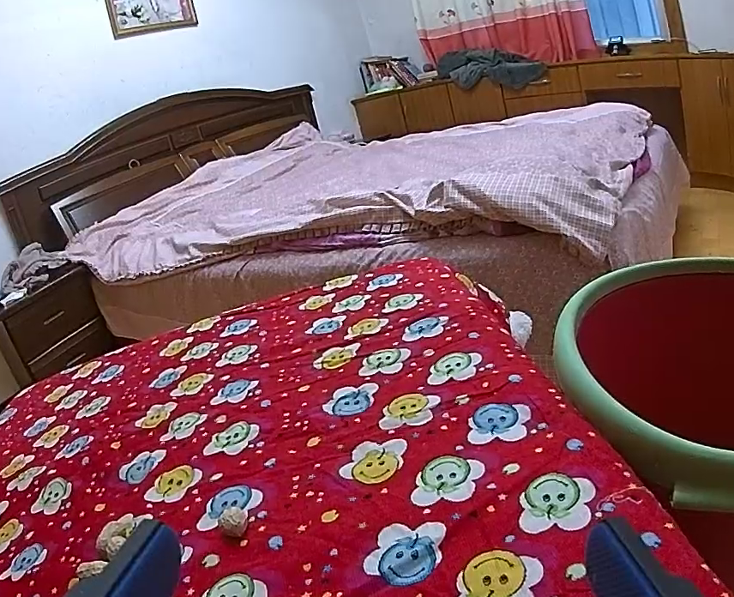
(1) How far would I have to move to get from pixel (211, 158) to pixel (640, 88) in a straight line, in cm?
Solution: 246.9
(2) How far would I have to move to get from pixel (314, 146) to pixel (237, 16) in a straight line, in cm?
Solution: 108.0
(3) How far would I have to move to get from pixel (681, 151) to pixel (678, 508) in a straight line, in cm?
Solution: 315.4
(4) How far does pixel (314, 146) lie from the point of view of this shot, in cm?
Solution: 282.7
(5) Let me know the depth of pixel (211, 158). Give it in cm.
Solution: 268.3
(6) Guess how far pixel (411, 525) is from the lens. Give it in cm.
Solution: 23.0
